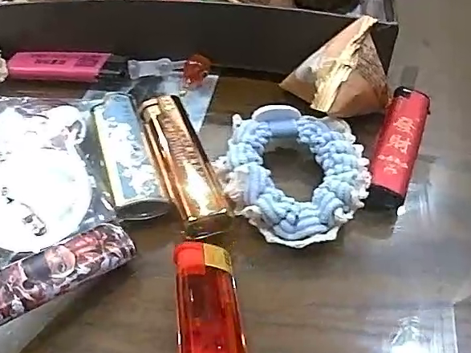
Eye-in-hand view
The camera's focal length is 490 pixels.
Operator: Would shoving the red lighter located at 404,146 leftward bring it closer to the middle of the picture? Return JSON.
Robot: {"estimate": "yes"}
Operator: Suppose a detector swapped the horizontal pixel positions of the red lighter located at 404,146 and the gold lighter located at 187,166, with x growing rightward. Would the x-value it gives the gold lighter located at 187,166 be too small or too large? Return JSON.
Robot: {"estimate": "too large"}
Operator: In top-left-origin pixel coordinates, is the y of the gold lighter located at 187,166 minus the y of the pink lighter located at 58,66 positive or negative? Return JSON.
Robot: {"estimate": "positive"}
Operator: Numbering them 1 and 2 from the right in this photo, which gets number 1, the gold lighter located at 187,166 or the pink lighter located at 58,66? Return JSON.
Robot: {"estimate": "the gold lighter"}
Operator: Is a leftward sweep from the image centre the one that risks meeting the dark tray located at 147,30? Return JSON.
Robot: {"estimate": "yes"}
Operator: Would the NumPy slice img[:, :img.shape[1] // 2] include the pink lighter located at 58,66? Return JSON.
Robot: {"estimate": "yes"}
